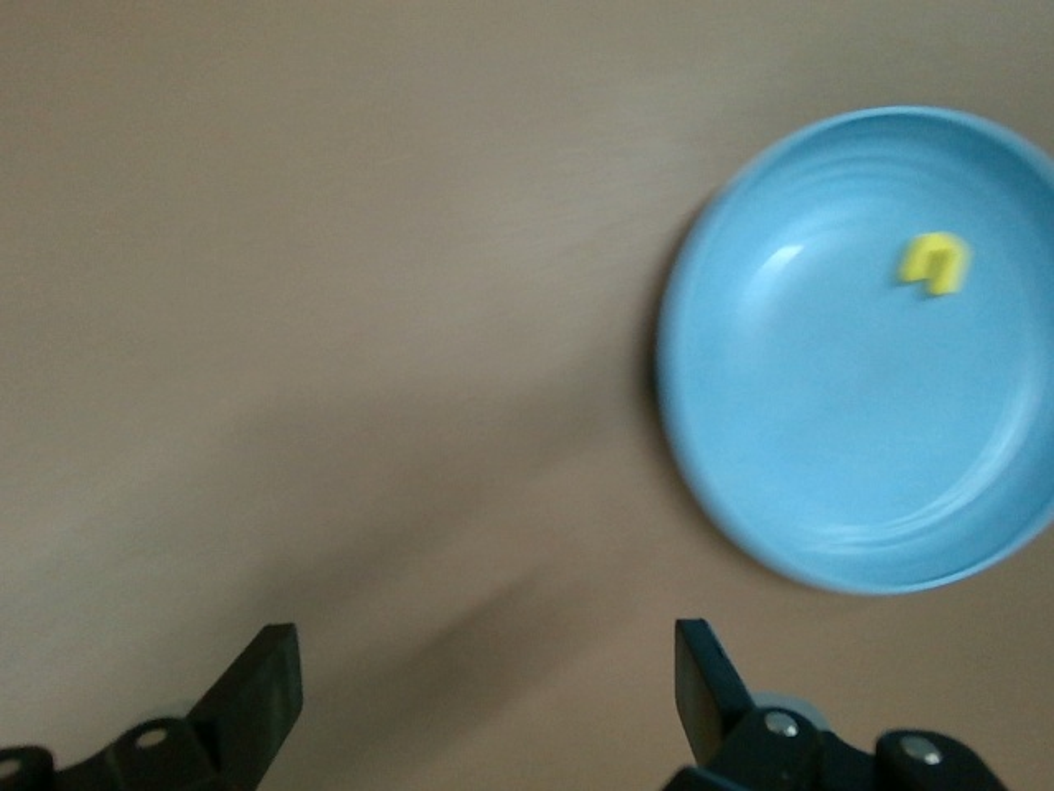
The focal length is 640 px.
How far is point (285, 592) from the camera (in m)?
0.261
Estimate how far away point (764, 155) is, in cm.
24.4
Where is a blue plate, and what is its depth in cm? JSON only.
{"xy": [824, 429], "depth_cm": 27.5}
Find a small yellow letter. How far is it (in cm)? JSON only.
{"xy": [934, 262], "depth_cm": 27.1}
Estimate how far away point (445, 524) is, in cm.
26.6
